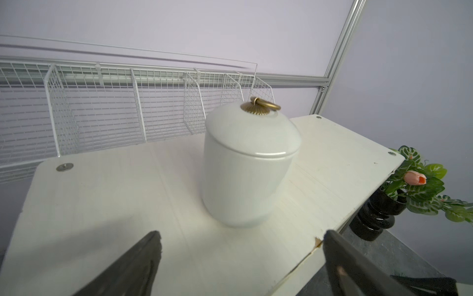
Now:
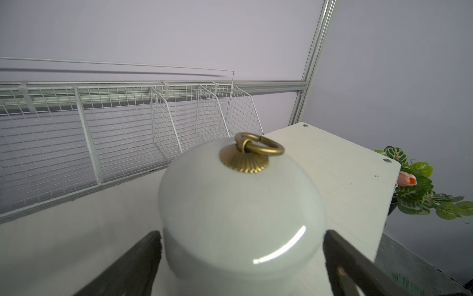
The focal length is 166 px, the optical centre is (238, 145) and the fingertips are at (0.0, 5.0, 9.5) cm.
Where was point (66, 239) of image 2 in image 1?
[136, 164]
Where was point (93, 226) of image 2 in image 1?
[151, 160]
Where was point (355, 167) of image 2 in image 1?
[357, 154]
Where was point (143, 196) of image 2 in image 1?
[181, 147]
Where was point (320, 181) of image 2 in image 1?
[320, 159]
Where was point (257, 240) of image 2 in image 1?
[258, 144]
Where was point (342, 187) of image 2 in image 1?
[340, 165]
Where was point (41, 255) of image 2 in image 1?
[124, 169]
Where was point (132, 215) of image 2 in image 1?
[175, 158]
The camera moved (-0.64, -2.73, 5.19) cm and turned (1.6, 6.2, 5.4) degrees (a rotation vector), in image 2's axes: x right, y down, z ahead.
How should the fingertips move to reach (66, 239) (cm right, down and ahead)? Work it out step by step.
In image 1: (136, 164)
Lens distortion: small, but non-square pixels can throw off triangulation
Estimated depth ≈ 11.8 cm
Right of the camera ≈ -12.2 cm
Down from the camera ≈ 6.2 cm
Offset = (right, down, depth) - fingertips = (-12.2, 6.2, 11.8) - (0.0, 5.0, 9.5) = (-12.2, 1.2, 2.3) cm
Between the fingers? no
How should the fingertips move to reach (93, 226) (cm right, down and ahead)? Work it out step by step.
In image 1: (151, 160)
Lens distortion: small
With the camera's turn undone = (151, 160) rotated by (-1.6, -6.2, -5.4) degrees = (128, 175)
Shift in y = 175 - 226 = -51 px
Pixels from centre = 175 - 145 = 30 px
Depth = (focal length × move down - pixels from centre × move ahead) / shift = (166 × (-2.73) - 30 × 5.19) / (-51) = (-453.18 - 155.7) / (-51) = -608.88 / (-51) = 11.9 cm
Right of the camera ≈ -10.4 cm
Down from the camera ≈ 5.4 cm
Offset = (right, down, depth) - fingertips = (-10.4, 5.4, 11.9) - (0.0, 5.0, 9.5) = (-10.4, 0.4, 2.4) cm
Between the fingers? no
